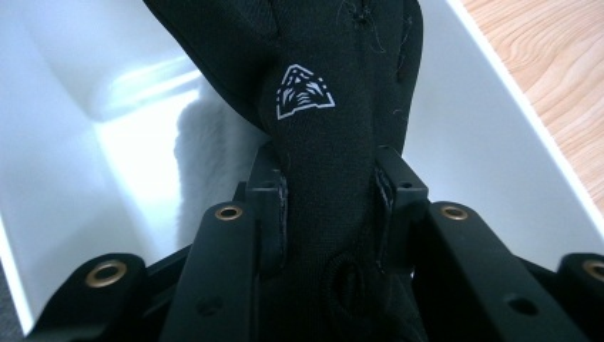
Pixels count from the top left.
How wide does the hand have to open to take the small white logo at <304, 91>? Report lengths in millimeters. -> 16 mm
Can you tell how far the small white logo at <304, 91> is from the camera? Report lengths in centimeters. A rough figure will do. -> 9 cm
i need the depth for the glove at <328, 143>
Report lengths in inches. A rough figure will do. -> 4 in
